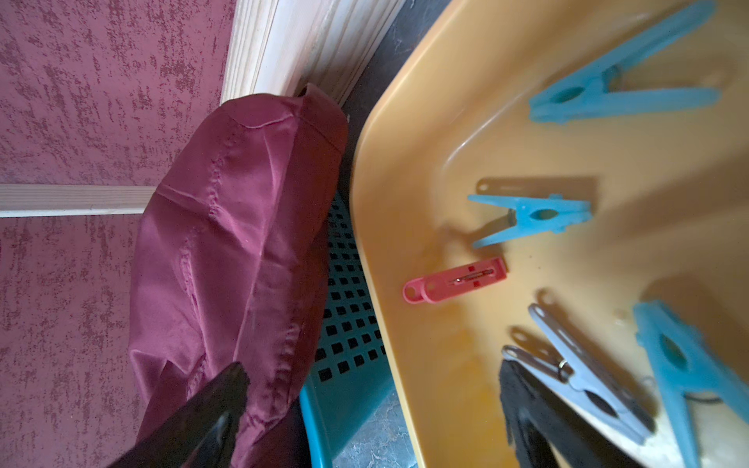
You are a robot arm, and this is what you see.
Of the red clip and the teal basket at pixel <349, 384>, the object closer to the gripper's fingertips is the red clip.
Gripper direction (vertical, image) to get closer to the clothespin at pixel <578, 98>: up.
Vertical direction of the teal basket at pixel <349, 384> from the yellow tray at pixel <451, 140> in the frame: down
Measured against the teal basket at pixel <349, 384>, the clothespin falls to the right in the image.
direction to move the clothespin to reach the yellow tray at pixel <451, 140>, left or right: left
